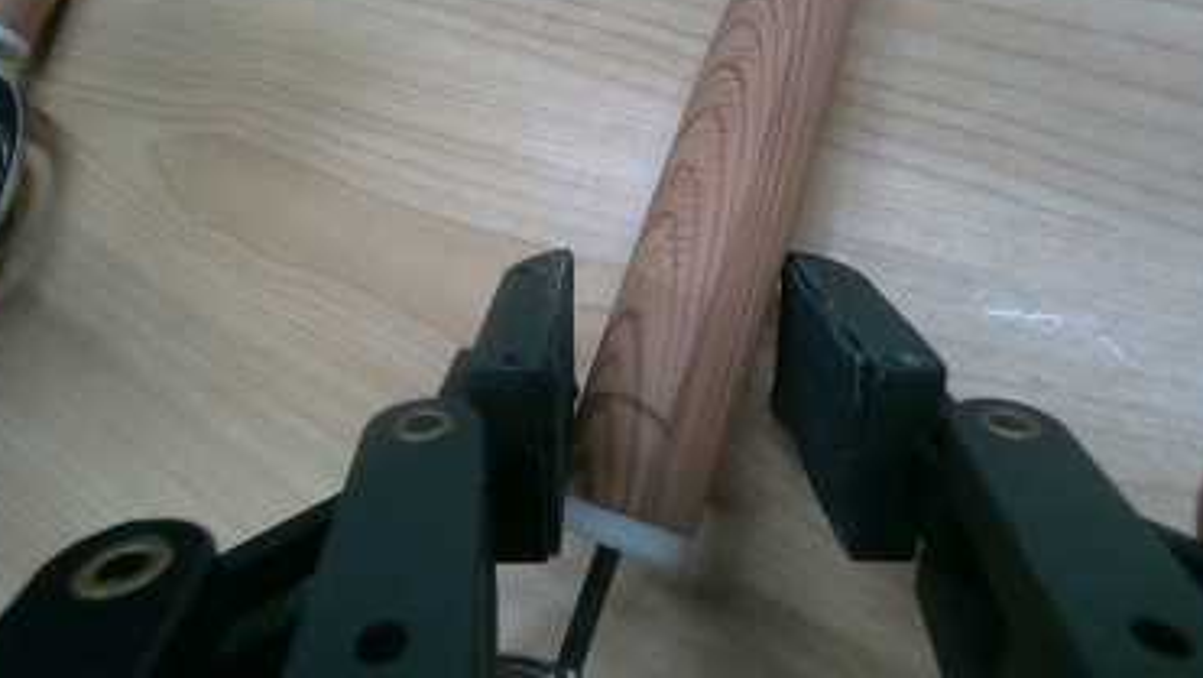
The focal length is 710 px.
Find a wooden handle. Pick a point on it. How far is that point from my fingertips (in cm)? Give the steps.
Where the fingertips would meet: at (692, 329), depth ≈ 11.2 cm
Wooden handle: at (679, 345), depth ≈ 8.4 cm
Forward = object depth - fingertip depth = 8.4 - 11.2 = -2.8 cm
Right of the fingertips ≈ -0.4 cm
Down from the fingertips ≈ 0.0 cm
Distance = √(forward² + right² + down²) = √((-2.8)² + (-0.4)² + 0.0²) = 2.8 cm
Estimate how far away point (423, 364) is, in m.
0.138
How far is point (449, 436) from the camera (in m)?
0.067
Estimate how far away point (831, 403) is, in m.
0.077
